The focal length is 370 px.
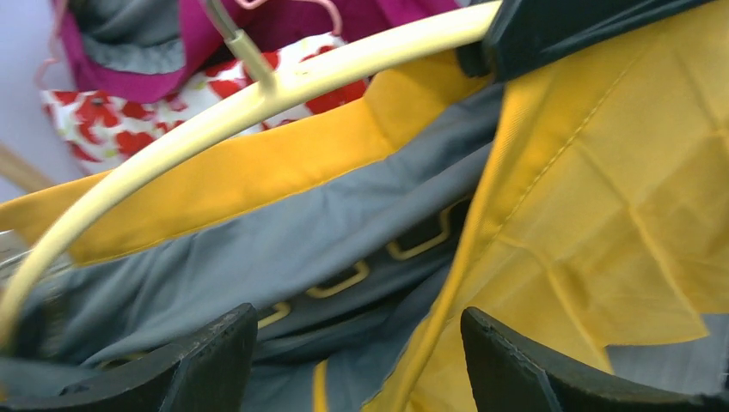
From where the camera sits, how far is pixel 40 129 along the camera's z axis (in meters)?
0.463

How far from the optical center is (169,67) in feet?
1.147

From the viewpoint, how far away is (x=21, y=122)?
1.471 feet

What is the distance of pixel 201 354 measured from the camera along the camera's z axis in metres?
0.093

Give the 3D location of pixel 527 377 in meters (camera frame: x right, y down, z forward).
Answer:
(0.037, 0.038, 0.083)

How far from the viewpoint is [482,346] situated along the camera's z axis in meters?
0.107

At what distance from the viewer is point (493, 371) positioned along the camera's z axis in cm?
10.1

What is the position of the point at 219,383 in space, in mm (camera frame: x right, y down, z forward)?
(-41, 49, 104)

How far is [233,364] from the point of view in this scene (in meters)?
0.112

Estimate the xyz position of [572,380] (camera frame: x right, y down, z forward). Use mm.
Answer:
(40, 33, 71)

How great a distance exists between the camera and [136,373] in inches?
3.01

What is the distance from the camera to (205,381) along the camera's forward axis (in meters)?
0.096
